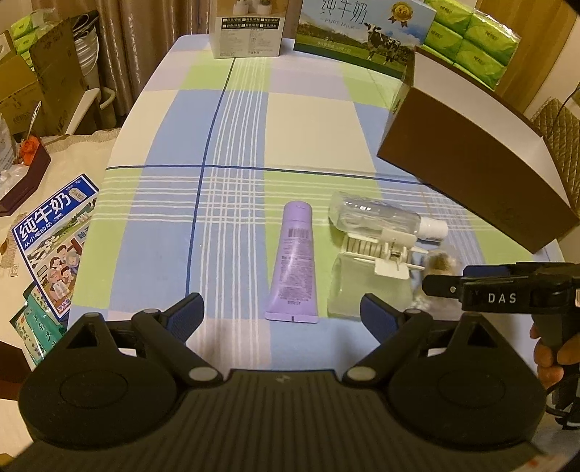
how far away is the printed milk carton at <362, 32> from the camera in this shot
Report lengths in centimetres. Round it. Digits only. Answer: 43
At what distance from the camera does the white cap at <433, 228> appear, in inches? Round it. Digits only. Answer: 11
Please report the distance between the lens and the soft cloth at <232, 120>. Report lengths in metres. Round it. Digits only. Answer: 0.34
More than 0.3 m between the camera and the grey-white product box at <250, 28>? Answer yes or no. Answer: yes
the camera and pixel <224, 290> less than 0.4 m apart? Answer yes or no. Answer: yes
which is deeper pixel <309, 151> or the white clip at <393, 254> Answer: pixel <309, 151>
